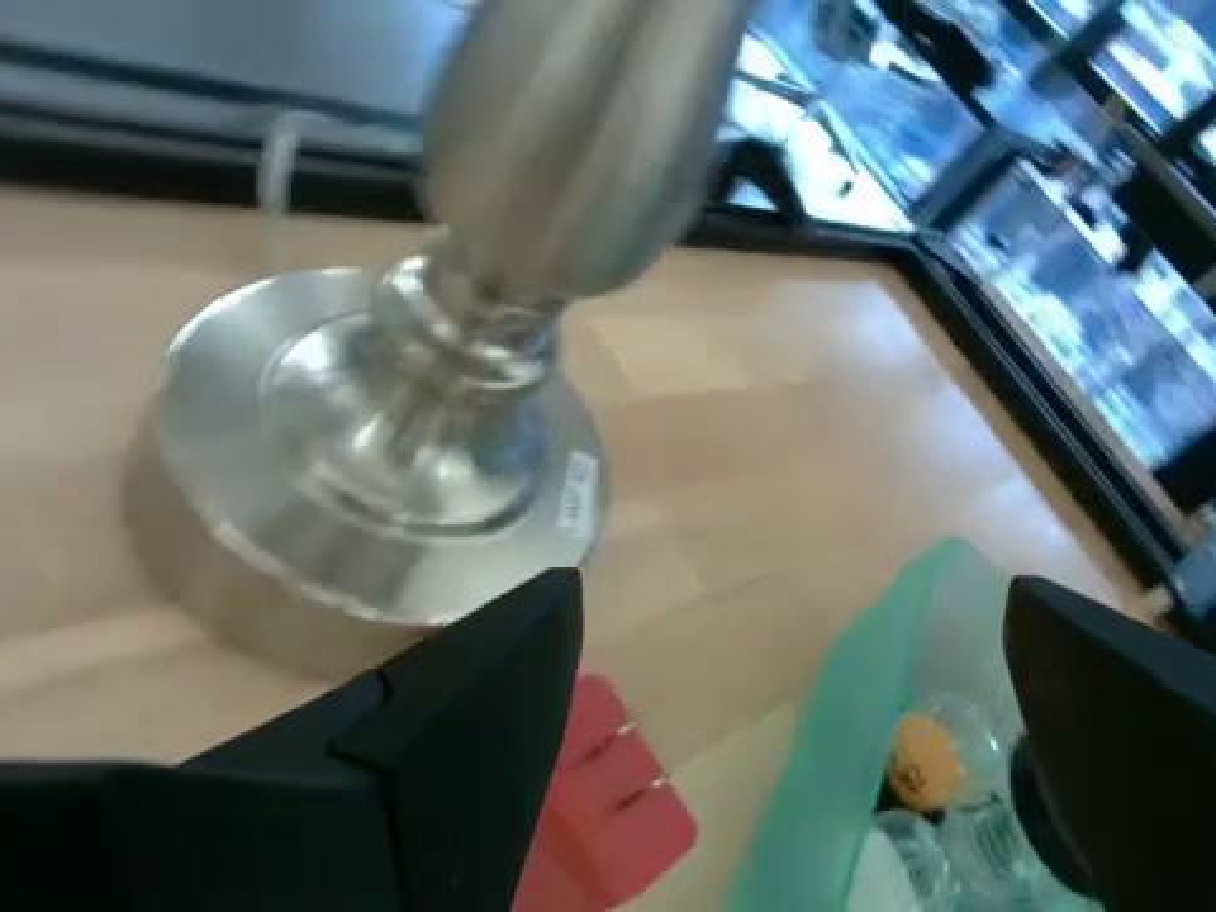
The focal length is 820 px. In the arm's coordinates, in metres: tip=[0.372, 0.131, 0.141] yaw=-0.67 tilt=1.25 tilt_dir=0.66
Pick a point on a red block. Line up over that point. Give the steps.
Red block: pixel (614, 776)
Where the gripper would land: below the picture
Gap right in the picture ~ 0.024 m
Gap up in the picture ~ 0.018 m
Picture right, in the arm's axes = (cos(yaw), sin(yaw)) = (cos(-0.67), sin(-0.67)) = (0.784, -0.621)
Picture up, in the arm's axes = (-sin(yaw), cos(yaw)) = (0.621, 0.784)
Move = gap right * picture right + gap up * picture up = 0.024 * (0.784, -0.621) + 0.018 * (0.621, 0.784) = (0.030, -0.001) m
Goal = tip + move = (0.372, 0.131) + (0.030, -0.001) = (0.402, 0.130) m
Length of the move = sqrt(0.030**2 + (-0.001)**2) = 0.030 m
Lined up already (within 0.02 m)? 0.030 >= 0.02, so no
